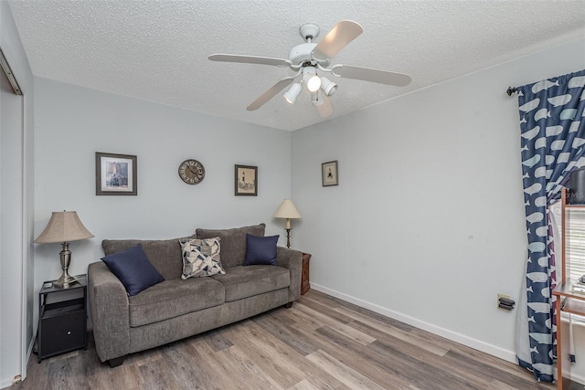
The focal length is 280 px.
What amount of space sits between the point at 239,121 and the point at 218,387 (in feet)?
10.6

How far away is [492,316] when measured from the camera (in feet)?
7.91

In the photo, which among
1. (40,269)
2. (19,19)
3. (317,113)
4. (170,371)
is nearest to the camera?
(19,19)

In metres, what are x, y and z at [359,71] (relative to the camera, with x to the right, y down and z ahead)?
(0.41, -0.76, 1.72)

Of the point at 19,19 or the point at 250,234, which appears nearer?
the point at 19,19

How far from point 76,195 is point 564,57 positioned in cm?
440

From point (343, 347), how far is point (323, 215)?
1.88m

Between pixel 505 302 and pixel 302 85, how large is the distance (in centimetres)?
241

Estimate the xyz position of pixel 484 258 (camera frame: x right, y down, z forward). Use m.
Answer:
(1.70, 0.56, 2.46)

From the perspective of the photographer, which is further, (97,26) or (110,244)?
(110,244)

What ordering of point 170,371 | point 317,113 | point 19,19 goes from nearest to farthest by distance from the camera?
point 19,19, point 170,371, point 317,113

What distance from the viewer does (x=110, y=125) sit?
9.92 ft

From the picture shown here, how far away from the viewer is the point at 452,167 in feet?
8.75

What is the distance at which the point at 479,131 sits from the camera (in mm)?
2494

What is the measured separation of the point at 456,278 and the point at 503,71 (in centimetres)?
187

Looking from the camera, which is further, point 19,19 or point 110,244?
point 110,244

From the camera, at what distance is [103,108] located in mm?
2980

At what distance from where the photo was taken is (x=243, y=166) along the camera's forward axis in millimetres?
4113

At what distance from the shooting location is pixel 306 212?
435 cm

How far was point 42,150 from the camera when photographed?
8.71ft

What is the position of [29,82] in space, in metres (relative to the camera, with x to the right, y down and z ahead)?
(-2.23, -0.95, 2.37)

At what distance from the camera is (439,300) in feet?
9.09

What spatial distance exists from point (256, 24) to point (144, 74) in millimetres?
1349
